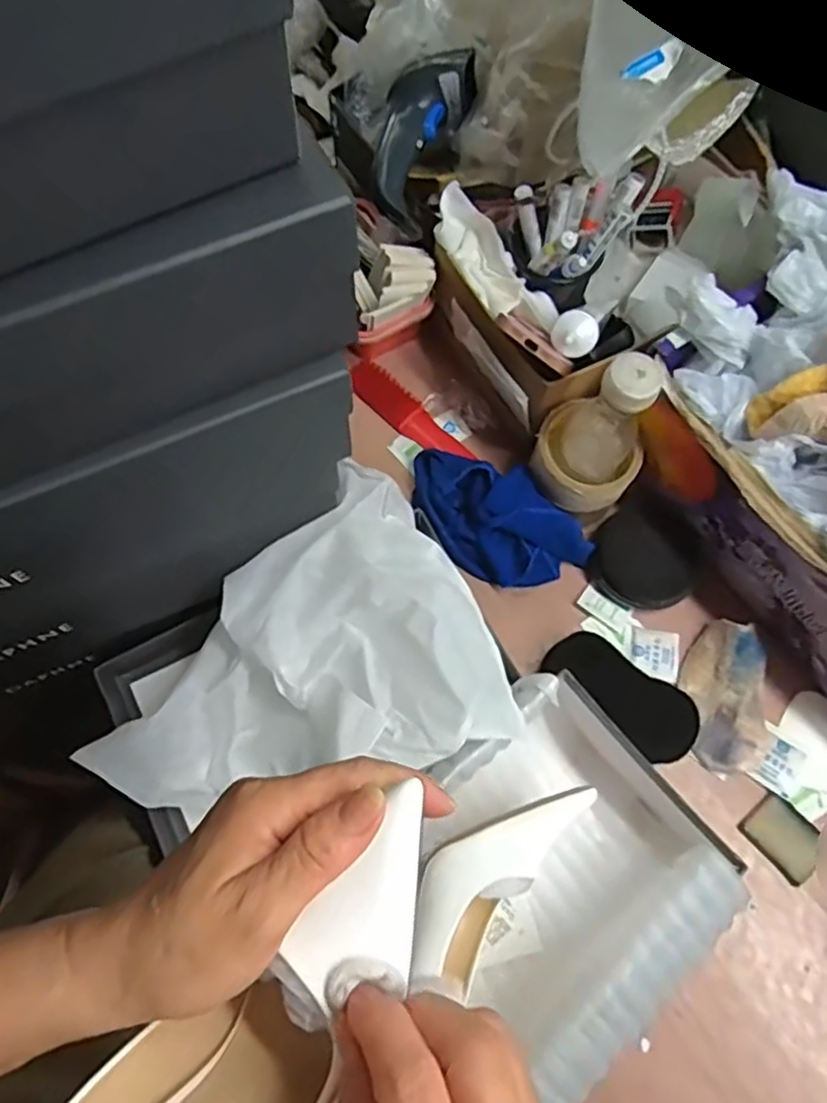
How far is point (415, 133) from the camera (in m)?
0.623
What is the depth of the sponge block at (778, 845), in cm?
56.5
